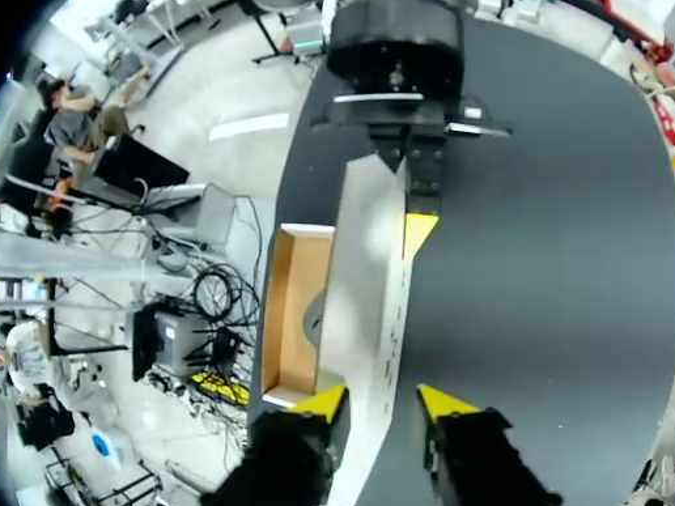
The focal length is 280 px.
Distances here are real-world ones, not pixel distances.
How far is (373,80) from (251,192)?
1.272 m

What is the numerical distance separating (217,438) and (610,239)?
5.666 feet

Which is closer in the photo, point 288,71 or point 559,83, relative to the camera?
point 559,83

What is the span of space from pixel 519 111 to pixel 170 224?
3.913 ft

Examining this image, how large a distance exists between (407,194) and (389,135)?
42mm

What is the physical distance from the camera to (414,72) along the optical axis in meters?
0.117

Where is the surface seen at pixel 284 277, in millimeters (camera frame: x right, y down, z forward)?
(-63, 28, 320)

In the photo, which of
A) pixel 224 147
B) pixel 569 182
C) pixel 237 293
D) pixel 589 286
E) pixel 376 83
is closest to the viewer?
pixel 376 83

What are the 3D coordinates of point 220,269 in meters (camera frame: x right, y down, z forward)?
(-0.507, 0.062, 1.105)

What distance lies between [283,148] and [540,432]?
1.437m

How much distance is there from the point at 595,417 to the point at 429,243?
35.0 cm

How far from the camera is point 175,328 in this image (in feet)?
2.971

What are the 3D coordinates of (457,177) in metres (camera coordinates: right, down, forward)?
(0.143, -0.096, 0.304)

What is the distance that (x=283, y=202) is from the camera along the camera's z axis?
0.356 meters

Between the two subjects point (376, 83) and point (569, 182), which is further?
point (569, 182)

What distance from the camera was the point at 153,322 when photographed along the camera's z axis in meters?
0.923

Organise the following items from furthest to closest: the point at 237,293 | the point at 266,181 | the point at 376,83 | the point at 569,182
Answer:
the point at 266,181 → the point at 237,293 → the point at 569,182 → the point at 376,83

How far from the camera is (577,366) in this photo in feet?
0.722

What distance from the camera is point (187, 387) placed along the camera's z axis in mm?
1177

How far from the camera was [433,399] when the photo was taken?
87mm

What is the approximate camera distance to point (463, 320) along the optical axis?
27.3cm

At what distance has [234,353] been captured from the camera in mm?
1042

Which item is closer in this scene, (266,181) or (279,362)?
(279,362)
